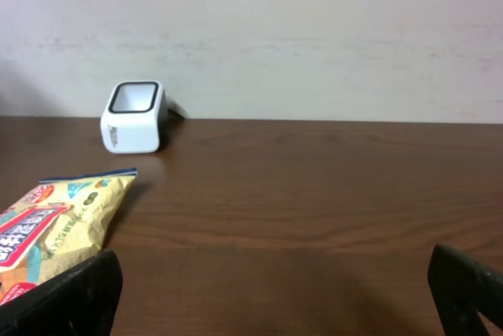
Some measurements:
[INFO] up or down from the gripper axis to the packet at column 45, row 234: down
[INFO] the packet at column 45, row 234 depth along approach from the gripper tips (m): 0.163
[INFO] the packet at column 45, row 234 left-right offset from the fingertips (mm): left by 218
